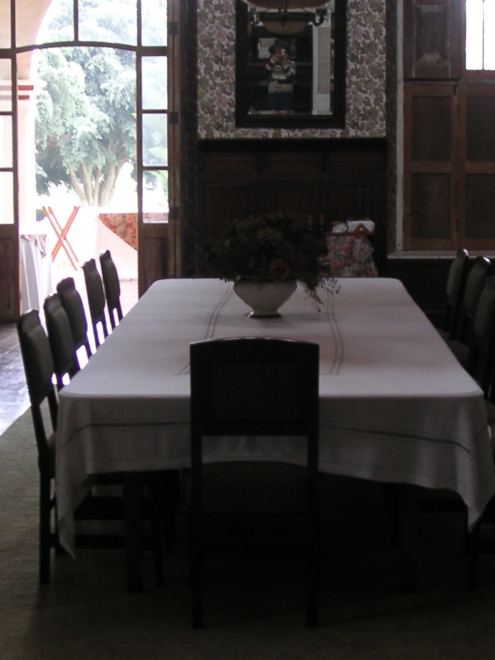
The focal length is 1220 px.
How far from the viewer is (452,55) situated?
363 inches

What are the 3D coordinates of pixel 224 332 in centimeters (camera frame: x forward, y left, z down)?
(495, 9, 1)

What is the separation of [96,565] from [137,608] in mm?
470

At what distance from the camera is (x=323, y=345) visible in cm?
468

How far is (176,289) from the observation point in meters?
6.22

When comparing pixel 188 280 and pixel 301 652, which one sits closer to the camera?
pixel 301 652

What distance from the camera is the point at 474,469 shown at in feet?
12.4

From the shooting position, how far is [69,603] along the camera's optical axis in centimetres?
412

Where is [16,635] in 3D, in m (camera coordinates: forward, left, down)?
(3.87, 0.71, 0.94)

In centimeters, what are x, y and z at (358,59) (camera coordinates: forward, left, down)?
(893, -82, -201)

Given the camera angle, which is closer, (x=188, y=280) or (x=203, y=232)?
(x=188, y=280)

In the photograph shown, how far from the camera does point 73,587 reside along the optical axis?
427cm

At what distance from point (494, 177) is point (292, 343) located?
20.6 ft

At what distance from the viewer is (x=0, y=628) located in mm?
3922

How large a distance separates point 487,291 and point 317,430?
73.7 inches

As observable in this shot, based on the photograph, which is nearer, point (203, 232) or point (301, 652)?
point (301, 652)

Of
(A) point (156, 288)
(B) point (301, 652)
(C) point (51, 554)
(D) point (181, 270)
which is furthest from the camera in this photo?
(D) point (181, 270)

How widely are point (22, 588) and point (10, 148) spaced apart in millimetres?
6040

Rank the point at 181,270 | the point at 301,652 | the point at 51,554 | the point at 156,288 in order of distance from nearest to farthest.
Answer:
the point at 301,652 < the point at 51,554 < the point at 156,288 < the point at 181,270

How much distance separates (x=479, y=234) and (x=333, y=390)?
5.93m

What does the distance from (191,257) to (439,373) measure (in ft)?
17.1

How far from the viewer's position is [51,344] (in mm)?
4610

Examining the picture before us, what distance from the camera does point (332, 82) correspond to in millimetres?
8990
